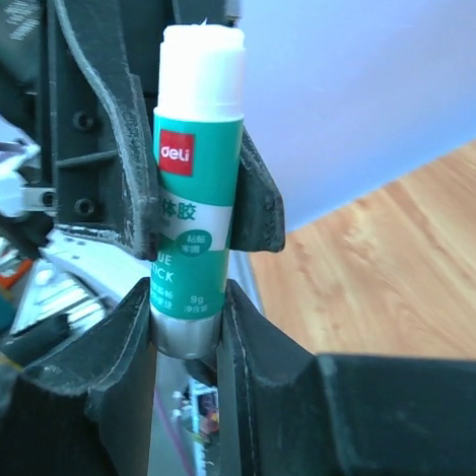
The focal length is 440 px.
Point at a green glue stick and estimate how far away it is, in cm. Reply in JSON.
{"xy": [200, 106], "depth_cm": 8.7}
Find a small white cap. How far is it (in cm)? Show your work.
Location: (203, 50)
Edges: (199, 120), (202, 24)
Size in pixels = √((202 − 199)² + (120 − 24)²) = 96 px
Real size ≈ 1.8 cm
Depth = focal length × real size / size in pixels = 440 × 1.8 / 96 = 8.2 cm
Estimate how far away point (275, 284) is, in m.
0.67
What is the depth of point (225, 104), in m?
0.09
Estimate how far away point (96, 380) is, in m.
0.07
